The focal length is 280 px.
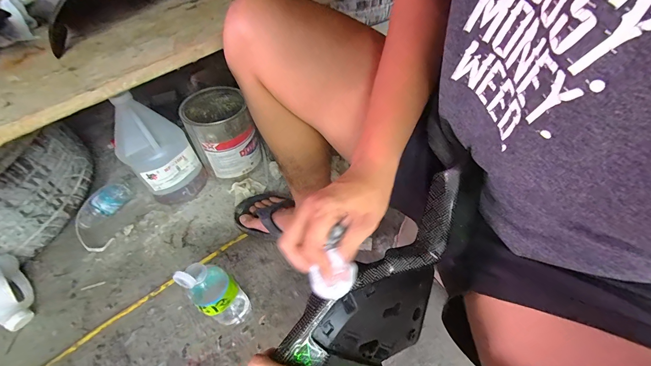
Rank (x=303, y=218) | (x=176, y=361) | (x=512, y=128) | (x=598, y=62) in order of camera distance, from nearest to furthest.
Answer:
(x=598, y=62), (x=512, y=128), (x=303, y=218), (x=176, y=361)

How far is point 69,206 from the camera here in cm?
72.8

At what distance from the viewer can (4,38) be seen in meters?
0.413

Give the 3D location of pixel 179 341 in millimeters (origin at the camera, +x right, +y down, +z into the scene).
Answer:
(-281, 304, 545)

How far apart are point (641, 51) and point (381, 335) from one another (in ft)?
1.006

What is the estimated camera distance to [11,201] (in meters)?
0.605

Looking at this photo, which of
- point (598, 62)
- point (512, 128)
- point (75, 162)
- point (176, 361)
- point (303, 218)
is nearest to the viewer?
point (598, 62)

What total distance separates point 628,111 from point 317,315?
0.257m

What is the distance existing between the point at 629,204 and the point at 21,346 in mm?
929

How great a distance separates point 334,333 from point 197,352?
404mm

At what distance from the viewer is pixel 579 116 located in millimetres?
161

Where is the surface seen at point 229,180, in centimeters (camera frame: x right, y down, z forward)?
(-26.3, -0.8, 77.8)

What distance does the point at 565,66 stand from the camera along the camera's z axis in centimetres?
15.8

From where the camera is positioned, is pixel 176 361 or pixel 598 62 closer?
pixel 598 62

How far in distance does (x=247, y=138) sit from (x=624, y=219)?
0.685 metres

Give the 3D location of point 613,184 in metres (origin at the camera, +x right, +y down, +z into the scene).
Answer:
(0.171, 0.001, 0.169)

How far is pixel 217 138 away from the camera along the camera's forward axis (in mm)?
668

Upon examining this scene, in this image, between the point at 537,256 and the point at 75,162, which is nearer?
the point at 537,256

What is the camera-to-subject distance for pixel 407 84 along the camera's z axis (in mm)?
310

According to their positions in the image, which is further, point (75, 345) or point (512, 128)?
point (75, 345)

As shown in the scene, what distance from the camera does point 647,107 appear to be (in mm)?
135

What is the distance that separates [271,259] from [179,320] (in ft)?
0.701

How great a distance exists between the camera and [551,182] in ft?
0.676
